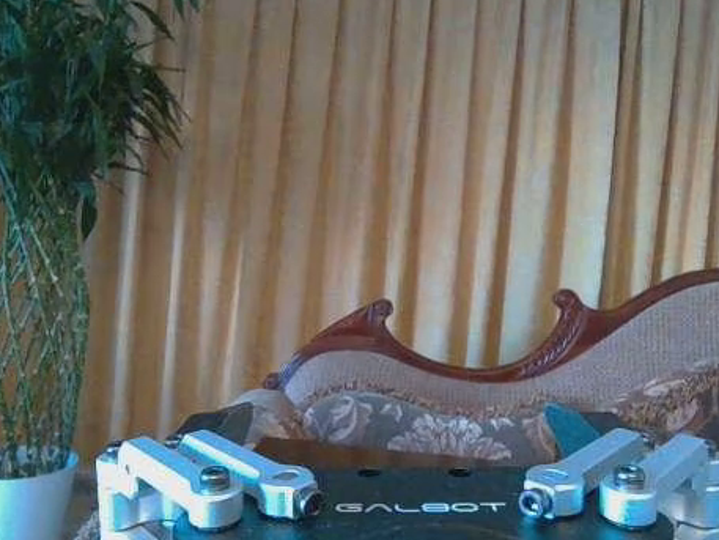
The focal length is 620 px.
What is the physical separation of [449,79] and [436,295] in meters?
0.836

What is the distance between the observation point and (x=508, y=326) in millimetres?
2394

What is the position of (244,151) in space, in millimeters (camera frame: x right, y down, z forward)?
(-452, -465, 2442)

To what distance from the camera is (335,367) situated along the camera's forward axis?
1.829 m

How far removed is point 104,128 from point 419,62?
48.42 inches

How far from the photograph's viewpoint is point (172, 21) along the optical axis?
2.435m

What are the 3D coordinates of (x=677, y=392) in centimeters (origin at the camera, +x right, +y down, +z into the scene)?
(83.1, 32.1, 159.9)

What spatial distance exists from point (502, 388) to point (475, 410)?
153 mm

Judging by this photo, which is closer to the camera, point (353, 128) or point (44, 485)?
point (44, 485)

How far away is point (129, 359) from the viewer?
8.097ft

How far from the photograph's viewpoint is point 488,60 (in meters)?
2.379

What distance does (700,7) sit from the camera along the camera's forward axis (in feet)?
7.725

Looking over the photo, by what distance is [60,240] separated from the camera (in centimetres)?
185.1

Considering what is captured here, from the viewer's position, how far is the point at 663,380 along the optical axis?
1662mm

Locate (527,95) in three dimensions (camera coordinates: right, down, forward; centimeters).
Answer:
(64.8, -67.3, 237.2)

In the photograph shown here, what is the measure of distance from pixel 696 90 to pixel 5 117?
237.8 centimetres

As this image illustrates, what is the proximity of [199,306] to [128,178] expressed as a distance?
1.885 ft

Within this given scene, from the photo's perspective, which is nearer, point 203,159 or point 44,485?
point 44,485

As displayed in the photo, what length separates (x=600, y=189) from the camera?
232.4cm

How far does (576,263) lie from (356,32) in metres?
1.234

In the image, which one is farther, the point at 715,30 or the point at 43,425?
the point at 715,30
